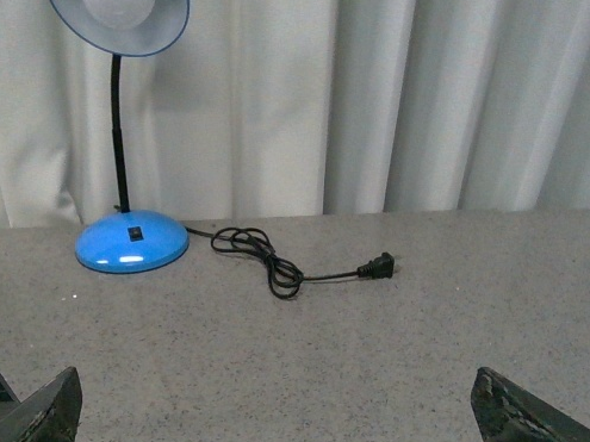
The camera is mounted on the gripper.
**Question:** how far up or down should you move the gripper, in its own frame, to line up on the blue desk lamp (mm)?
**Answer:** up 58

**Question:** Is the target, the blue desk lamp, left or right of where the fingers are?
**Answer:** left

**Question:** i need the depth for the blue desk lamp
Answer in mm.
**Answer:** 373

